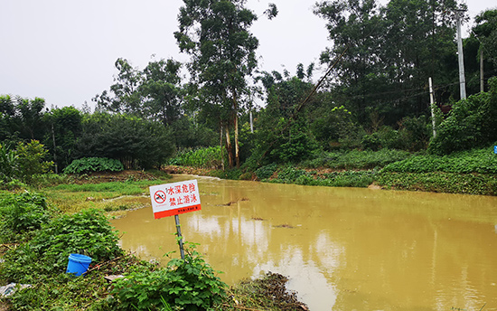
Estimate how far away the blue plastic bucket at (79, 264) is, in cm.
359.3
